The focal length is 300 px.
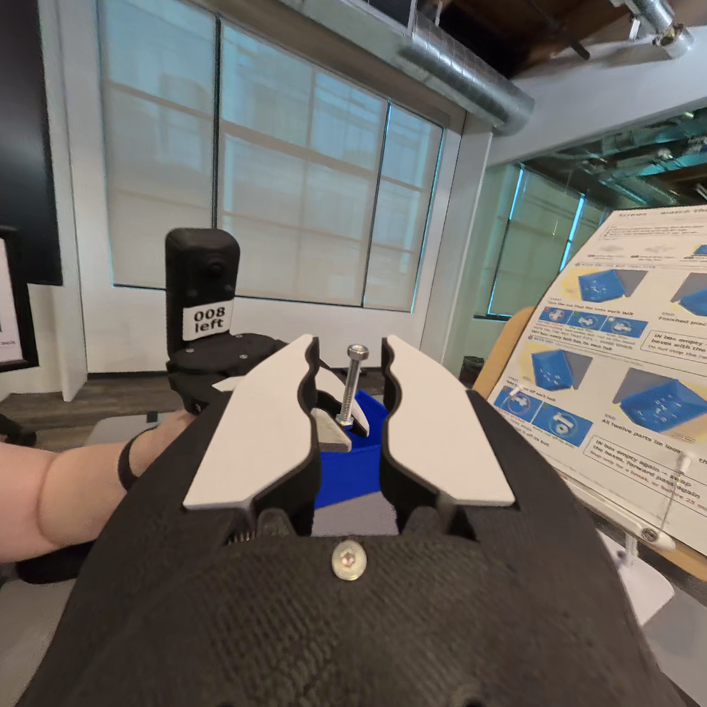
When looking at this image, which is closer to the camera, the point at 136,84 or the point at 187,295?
the point at 187,295

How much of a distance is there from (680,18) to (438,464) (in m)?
3.568

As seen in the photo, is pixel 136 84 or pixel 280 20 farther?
pixel 280 20

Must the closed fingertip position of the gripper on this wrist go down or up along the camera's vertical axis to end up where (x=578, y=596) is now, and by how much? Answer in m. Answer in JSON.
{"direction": "down", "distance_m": 0.047}

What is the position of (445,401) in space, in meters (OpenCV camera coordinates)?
(0.028, 0.015, 0.090)

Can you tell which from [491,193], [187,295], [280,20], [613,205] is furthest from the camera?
[613,205]

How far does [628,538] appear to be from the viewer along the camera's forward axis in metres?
0.376

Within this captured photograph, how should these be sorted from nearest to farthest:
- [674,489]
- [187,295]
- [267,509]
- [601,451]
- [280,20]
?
[267,509], [187,295], [674,489], [601,451], [280,20]

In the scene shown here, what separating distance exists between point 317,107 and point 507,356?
317.8 centimetres

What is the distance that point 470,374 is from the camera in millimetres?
4029

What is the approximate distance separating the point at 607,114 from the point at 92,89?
368.3 cm

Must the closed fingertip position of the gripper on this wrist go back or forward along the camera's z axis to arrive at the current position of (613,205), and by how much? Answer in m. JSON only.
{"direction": "forward", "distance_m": 4.683}

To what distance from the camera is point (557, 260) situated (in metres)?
4.836

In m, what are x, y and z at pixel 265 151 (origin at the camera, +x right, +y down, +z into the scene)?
(-0.771, -1.766, 2.593)

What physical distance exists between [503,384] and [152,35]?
3257 millimetres

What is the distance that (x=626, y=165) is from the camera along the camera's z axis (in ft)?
10.933

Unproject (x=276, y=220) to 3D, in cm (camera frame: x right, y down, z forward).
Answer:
(-72.2, -124.9, 277.6)

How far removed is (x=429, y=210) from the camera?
3487mm

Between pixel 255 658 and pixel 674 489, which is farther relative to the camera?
pixel 674 489

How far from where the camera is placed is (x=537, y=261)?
4630 millimetres

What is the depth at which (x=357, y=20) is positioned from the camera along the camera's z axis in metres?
1.890

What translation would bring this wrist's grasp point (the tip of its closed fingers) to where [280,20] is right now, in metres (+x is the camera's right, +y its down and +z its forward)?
(-0.561, -2.539, 2.125)

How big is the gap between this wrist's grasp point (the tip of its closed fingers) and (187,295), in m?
0.128

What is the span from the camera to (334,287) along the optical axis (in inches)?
126.35

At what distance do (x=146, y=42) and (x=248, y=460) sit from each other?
3.320 m

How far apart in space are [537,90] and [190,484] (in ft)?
13.166

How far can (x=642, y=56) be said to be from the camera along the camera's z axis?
208.0 cm
